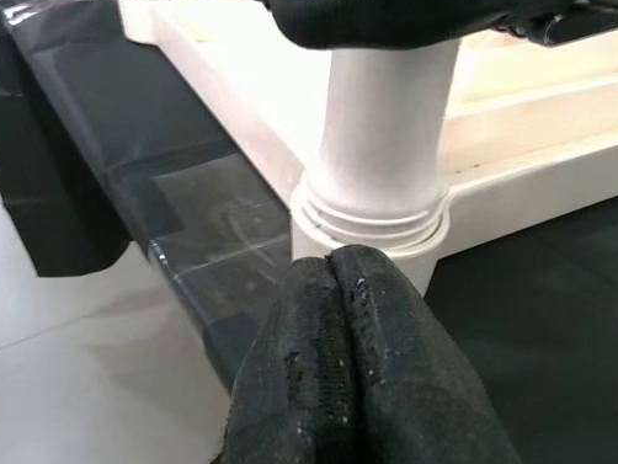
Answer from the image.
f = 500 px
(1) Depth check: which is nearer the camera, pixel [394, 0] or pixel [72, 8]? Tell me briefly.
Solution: Of pixel [394, 0] and pixel [72, 8], the lower depth value goes to pixel [394, 0].
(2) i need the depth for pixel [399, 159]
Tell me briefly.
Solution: The distance from the camera to pixel [399, 159] is 14.3 cm.
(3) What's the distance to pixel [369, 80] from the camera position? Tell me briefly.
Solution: Pixel [369, 80] sits 12.9 cm from the camera.
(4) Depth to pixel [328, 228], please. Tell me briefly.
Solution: Along the camera's viewing axis, pixel [328, 228] is 15.6 cm out.
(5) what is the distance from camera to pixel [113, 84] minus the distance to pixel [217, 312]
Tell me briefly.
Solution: Measured from the camera, pixel [113, 84] sits behind pixel [217, 312] by 14.7 cm.
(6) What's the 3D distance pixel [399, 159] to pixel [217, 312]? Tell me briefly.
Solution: The segment joining pixel [399, 159] and pixel [217, 312] has a length of 9.1 cm.
